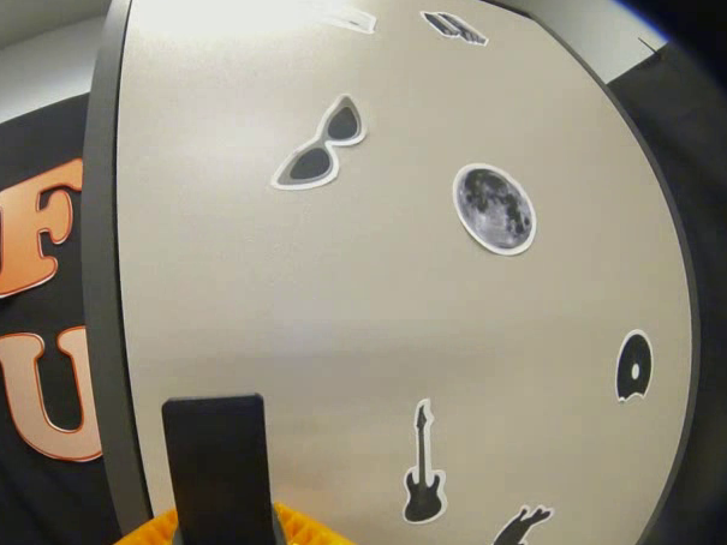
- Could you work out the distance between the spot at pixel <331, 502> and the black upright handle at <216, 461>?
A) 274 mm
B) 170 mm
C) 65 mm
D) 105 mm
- C
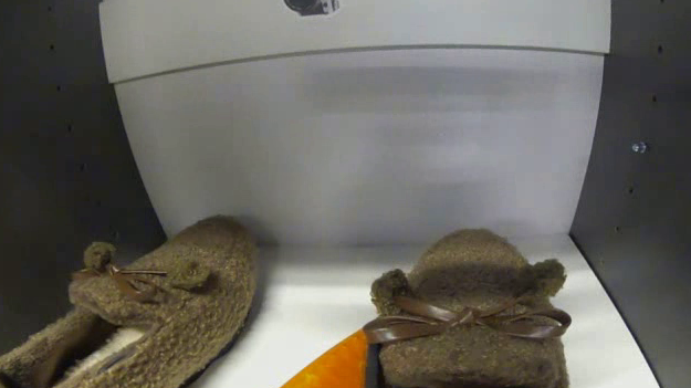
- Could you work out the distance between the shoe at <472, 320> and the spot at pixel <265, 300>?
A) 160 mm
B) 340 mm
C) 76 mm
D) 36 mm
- A
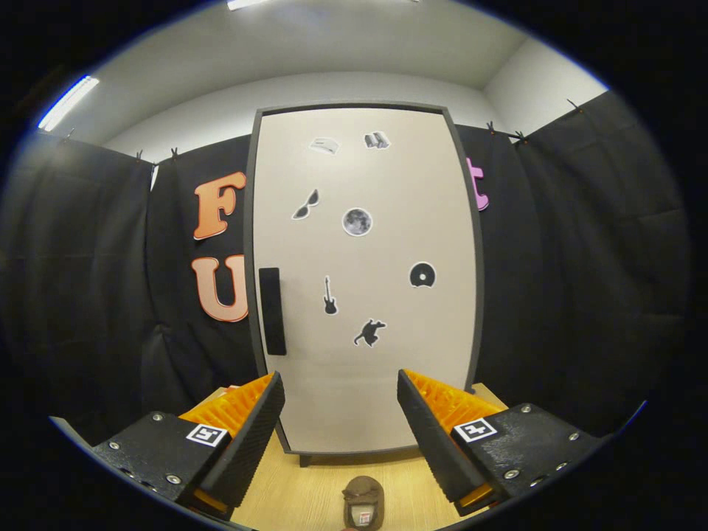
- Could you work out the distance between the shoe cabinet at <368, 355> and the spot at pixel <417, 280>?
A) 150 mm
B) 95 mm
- A
